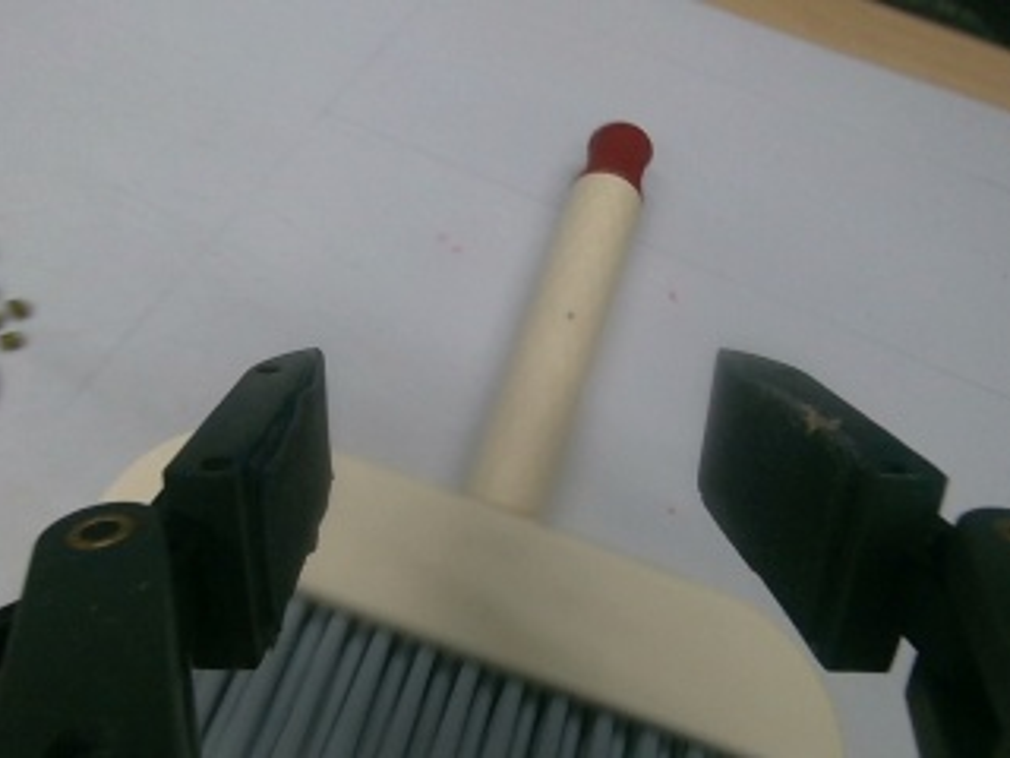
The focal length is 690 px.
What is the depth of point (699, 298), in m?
0.22
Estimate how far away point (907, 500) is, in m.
0.07
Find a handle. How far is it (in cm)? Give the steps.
Pixel: (563, 339)
Edges: (532, 305), (601, 327)
Apparent size = sqrt((601 - 532)^2 + (327 - 305)^2) = 72 px
Physical size ≈ 2.2 cm
Depth = focal length * physical size / apparent size = 690 * 2.2 / 72 = 21.1 cm
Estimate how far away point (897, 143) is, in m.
0.27
